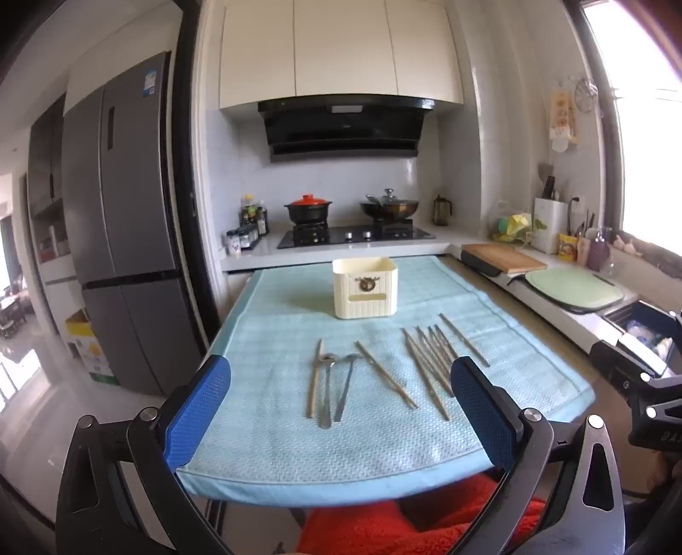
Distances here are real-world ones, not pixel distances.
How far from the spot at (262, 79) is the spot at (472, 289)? 130.7 cm
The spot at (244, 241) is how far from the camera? 118.7 cm
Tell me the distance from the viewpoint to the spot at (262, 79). 96.3 cm
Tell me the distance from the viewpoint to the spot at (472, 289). 80.0 cm
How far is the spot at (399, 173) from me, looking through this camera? 155.7 cm
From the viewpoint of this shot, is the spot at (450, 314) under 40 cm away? No
